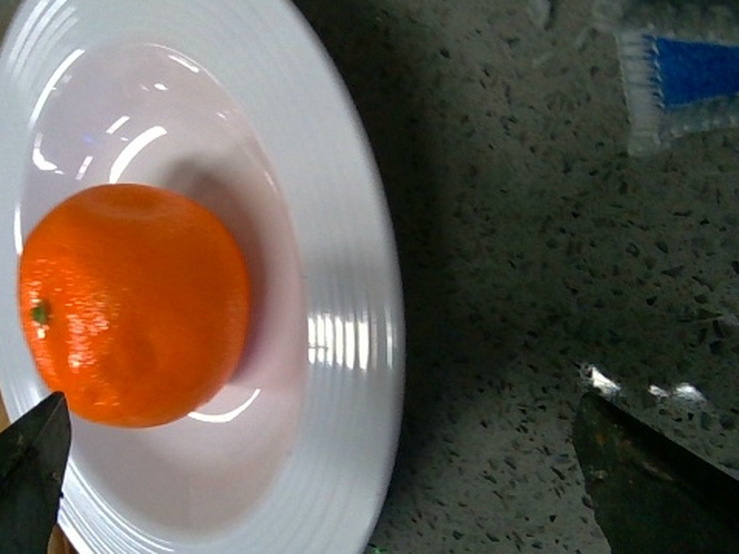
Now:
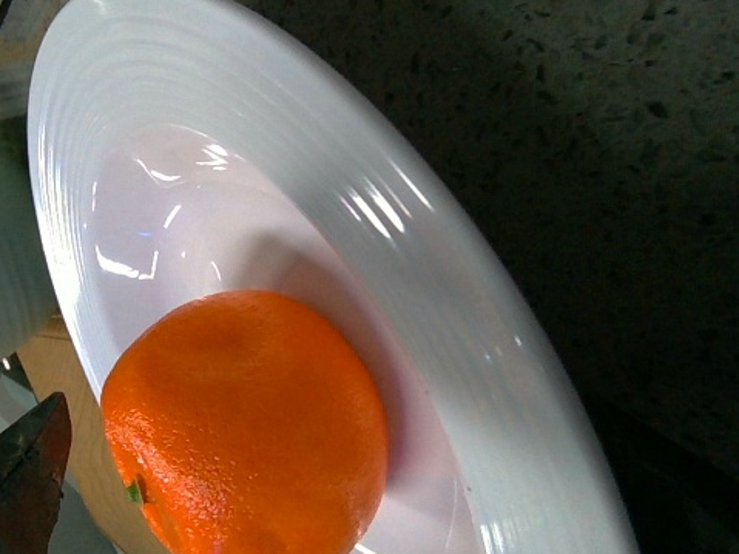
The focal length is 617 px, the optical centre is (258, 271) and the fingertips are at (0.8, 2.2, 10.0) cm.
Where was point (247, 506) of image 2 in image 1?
[134, 313]
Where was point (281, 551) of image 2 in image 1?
[153, 363]
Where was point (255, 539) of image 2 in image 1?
[135, 343]
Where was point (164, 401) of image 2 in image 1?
[81, 230]
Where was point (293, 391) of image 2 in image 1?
[188, 239]
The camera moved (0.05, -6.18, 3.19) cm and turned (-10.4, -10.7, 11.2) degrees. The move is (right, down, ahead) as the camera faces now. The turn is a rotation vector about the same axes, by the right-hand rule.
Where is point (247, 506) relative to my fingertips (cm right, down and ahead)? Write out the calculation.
Match in image 1: (134, 313)
Lens distortion: small
With the camera's turn undone = (134, 313) rotated by (10.4, 10.7, -11.2) degrees = (250, 213)
Parallax in y = 213 − 506 = -293 px
Pixels from centre = 213 − 271 = -58 px
Depth = (focal length × move down − pixels from centre × move ahead) / parallax = (617 × (-6.18) − (-58) × 3.19) / (-293) = (-3813.06 − (-185.02)) / (-293) = -3628.04 / (-293) = 12.4 cm
Right of the camera = (x − centre x) × depth / focal length = (247 − 258) × 12.4 / 617 = -0.2 cm
Down from the camera = (y − centre y) × depth / focal length = (506 − 271) × 12.4 / 617 = 4.7 cm
Offset = (right, down, depth) − fingertips = (-0.2, 4.7, 12.4) − (0.8, 2.2, 10.0) = (-1.0, 2.5, 2.4) cm
Is that point where the fingertips would close? no
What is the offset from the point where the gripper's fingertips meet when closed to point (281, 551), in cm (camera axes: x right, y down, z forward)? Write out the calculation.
Match in image 1: (153, 363)
Lens distortion: small
With the camera's turn undone = (153, 363) rotated by (10.4, 10.7, -11.2) degrees = (278, 257)
Parallax in y = 257 − 551 = -294 px
Pixels from centre = 257 − 271 = -14 px
Depth = (focal length × move down − pixels from centre × move ahead) / parallax = (617 × (-6.18) − (-14) × 3.19) / (-294) = (-3813.06 − (-44.66)) / (-294) = -3768.4 / (-294) = 12.8 cm
Right of the camera = (x − centre x) × depth / focal length = (281 − 258) × 12.8 / 617 = 0.5 cm
Down from the camera = (y − centre y) × depth / focal length = (551 − 271) × 12.8 / 617 = 5.8 cm
Offset = (right, down, depth) − fingertips = (0.5, 5.8, 12.8) − (0.8, 2.2, 10.0) = (-0.3, 3.6, 2.8) cm
Is that point where the fingertips would close? no
